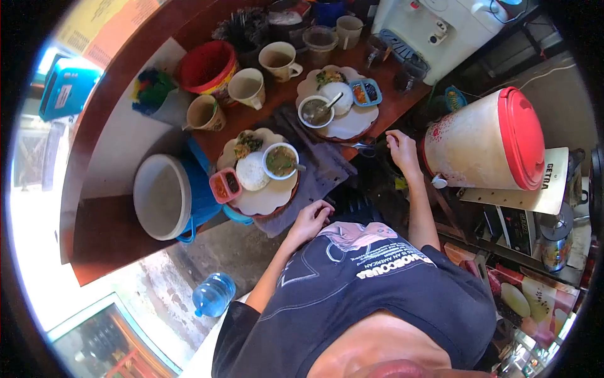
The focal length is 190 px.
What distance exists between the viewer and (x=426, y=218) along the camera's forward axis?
36.6 cm

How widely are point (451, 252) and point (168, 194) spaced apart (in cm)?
131.8

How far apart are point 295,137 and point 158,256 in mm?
1551

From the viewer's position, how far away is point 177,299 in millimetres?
1126

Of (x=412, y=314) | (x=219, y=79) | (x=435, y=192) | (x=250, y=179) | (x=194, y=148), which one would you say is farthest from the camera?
(x=435, y=192)

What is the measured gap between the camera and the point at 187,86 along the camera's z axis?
0.363m

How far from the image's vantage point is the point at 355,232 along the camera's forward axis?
16.10 inches

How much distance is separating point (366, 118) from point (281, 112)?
24.5cm

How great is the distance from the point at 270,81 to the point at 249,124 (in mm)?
155

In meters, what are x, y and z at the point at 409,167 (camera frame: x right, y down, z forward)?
(0.223, -0.058, 0.384)

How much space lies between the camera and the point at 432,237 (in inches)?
14.10

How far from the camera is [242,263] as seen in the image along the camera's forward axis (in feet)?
4.640

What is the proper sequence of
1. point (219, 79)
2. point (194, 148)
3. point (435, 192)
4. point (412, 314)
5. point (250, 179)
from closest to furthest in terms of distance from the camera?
point (412, 314) → point (219, 79) → point (250, 179) → point (194, 148) → point (435, 192)

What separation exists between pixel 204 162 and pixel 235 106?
206 mm

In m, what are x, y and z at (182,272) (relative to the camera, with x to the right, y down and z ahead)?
(-1.114, 0.703, 1.362)

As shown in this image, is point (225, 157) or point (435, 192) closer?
point (225, 157)

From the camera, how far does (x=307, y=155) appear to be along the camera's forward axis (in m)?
0.531

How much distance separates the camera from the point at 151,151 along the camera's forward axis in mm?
561

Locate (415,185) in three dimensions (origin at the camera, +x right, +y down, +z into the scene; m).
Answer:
(0.232, -0.016, 0.371)

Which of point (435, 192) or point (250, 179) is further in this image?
point (435, 192)

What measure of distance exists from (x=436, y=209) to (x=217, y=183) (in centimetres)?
83.2

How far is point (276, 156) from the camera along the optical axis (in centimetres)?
49.0
